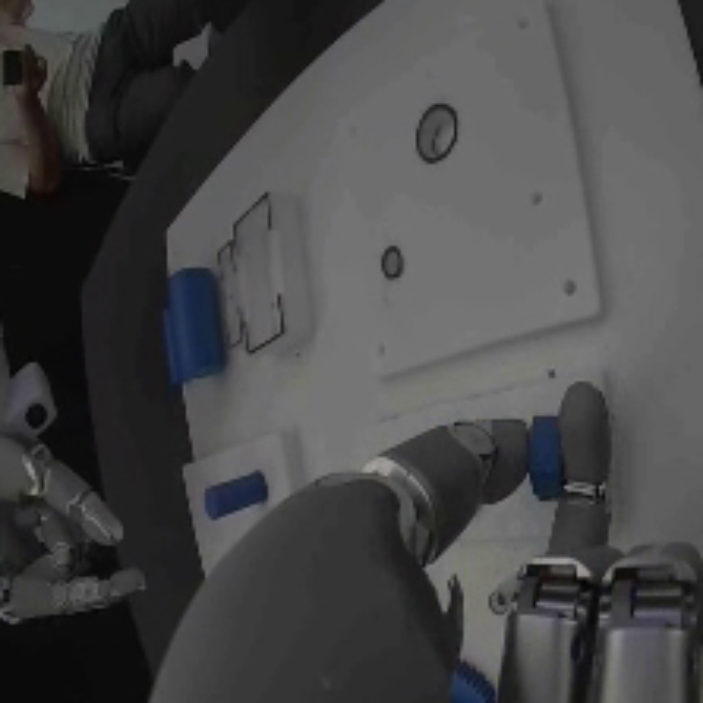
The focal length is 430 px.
Checking the spot at (613, 45) against the small blue peg at (546, 455), the one with less depth is the small blue peg at (546, 455).
Measured from the camera, the spot at (200, 433) is 0.356 m away.
The spot at (278, 121) has a depth from the camera of 0.283 m.
From the small blue peg at (546, 455) to the spot at (613, 45) it is 0.136 m.
